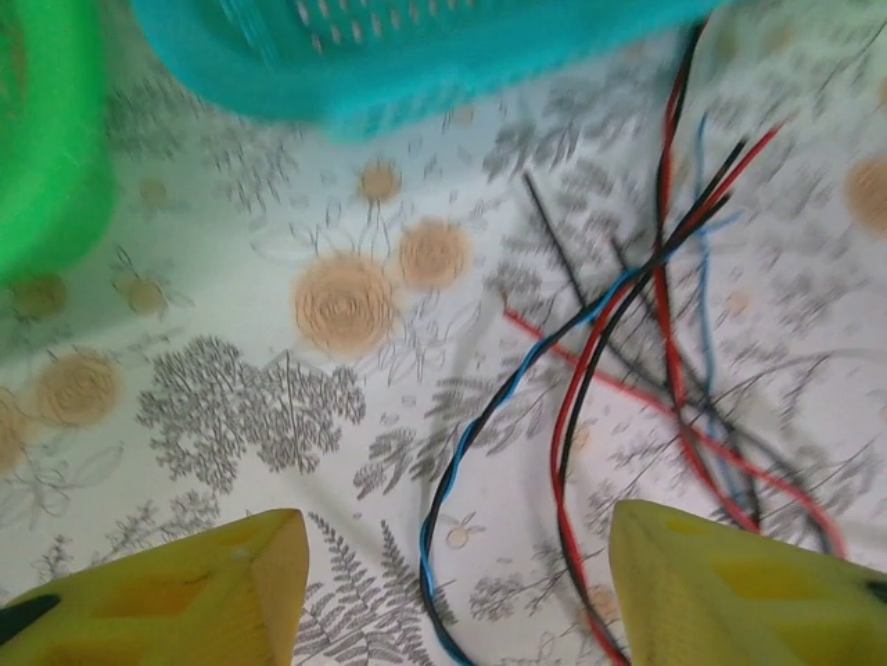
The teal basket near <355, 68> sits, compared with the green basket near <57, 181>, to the right in the photo.
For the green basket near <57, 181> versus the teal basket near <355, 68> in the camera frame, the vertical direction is down.
